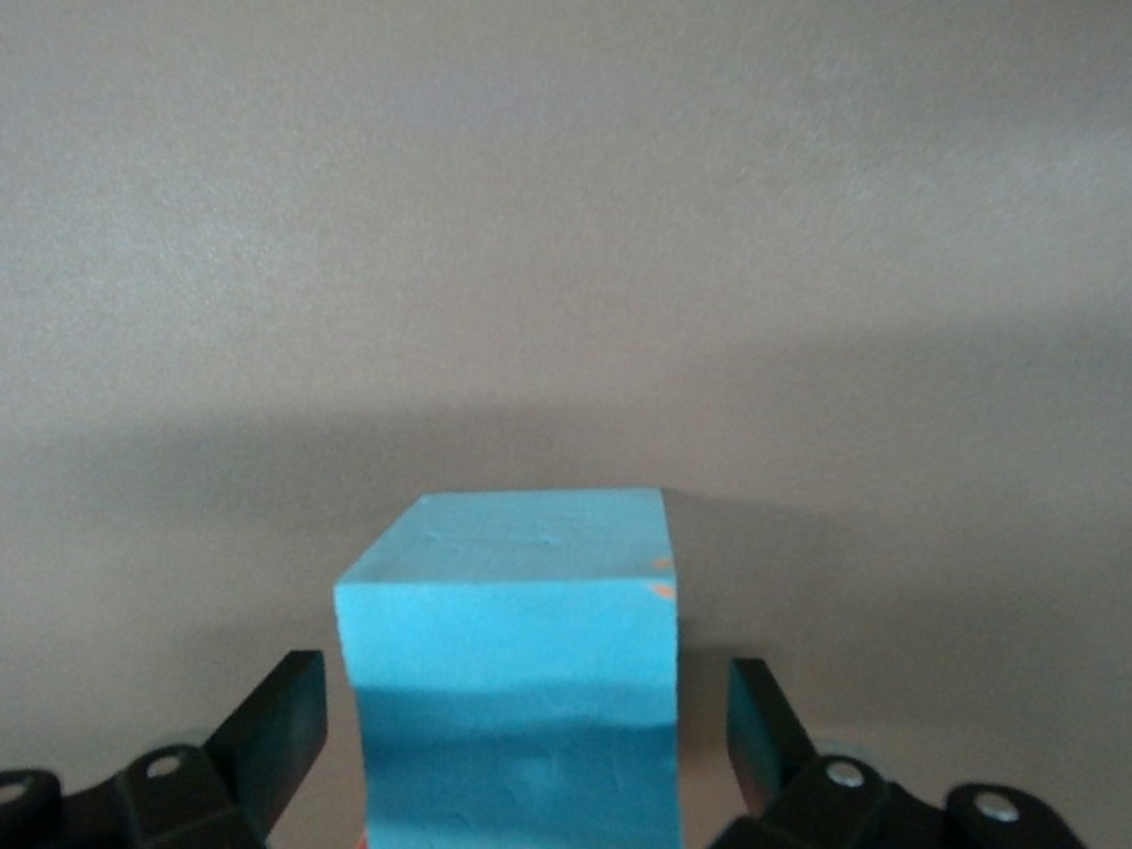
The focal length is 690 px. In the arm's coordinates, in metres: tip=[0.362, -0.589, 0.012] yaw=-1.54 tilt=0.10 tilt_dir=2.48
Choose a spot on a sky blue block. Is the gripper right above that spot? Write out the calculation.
Sky blue block: pixel (513, 690)
Spot straight below the gripper: (528, 691)
Offset right in the image ~ 0.003 m
Offset up in the image ~ 0.022 m
Image right, in the arm's axes = (cos(yaw), sin(yaw)) = (cos(-1.54), sin(-1.54)) = (0.031, -1.000)
Image up, in the arm's axes = (-sin(yaw), cos(yaw)) = (1.000, 0.031)
Move = offset right * image right + offset up * image up = 0.003 * (0.031, -1.000) + 0.022 * (1.000, 0.031) = (0.022, -0.002) m
New position = tip + move = (0.362, -0.589) + (0.022, -0.002) = (0.384, -0.591) m
Length of the move = sqrt(0.022**2 + (-0.002)**2) = 0.022 m
Lined up (within 0.02 m)? 0.022 >= 0.02, so no
